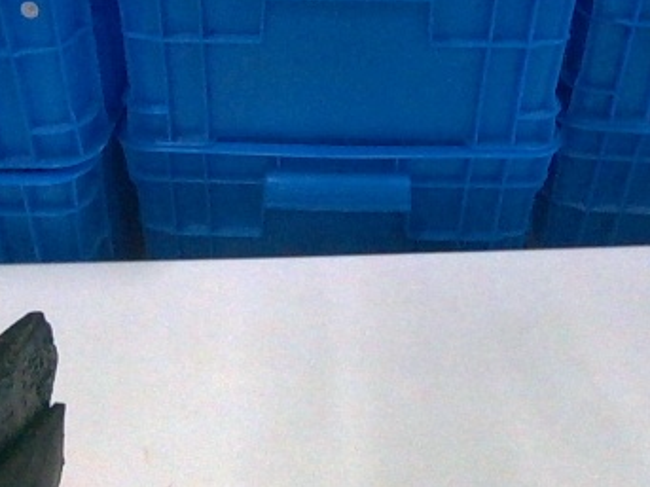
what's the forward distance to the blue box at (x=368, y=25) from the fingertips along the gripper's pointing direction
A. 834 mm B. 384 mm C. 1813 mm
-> B
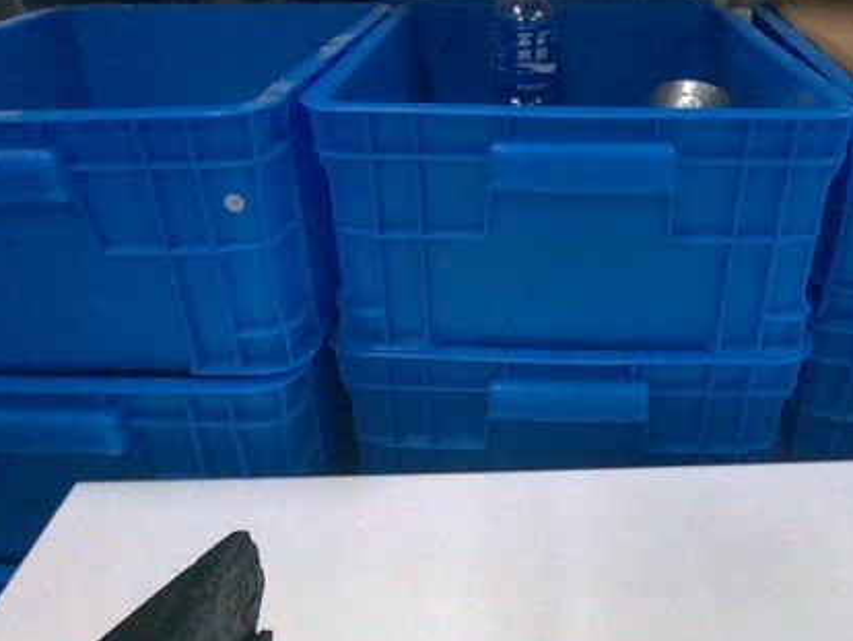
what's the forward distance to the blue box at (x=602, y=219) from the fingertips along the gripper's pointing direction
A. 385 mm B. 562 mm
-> A
